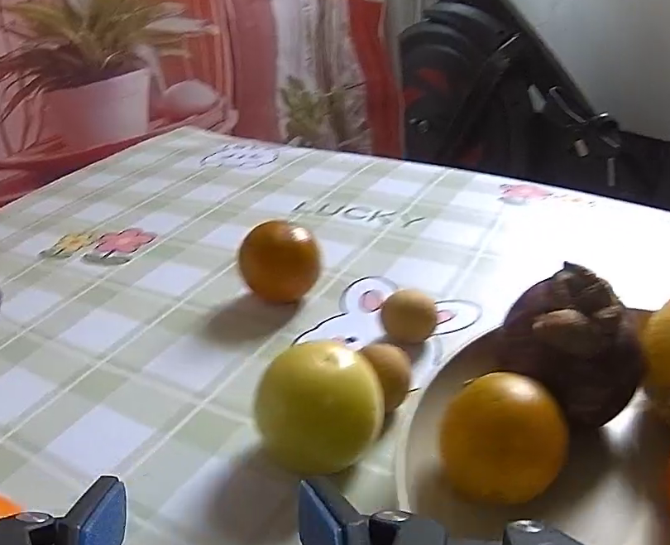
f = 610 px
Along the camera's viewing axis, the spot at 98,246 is 16 inches out.
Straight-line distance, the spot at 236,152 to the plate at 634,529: 19 inches.
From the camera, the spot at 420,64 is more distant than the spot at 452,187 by 33 inches.
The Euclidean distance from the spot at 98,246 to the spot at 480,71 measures 39 inches.
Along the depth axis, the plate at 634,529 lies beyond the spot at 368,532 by 3 inches.
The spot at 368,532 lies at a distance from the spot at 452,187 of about 15 inches.
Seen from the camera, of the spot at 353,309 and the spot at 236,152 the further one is the spot at 236,152.
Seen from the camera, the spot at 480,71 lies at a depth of 47 inches.
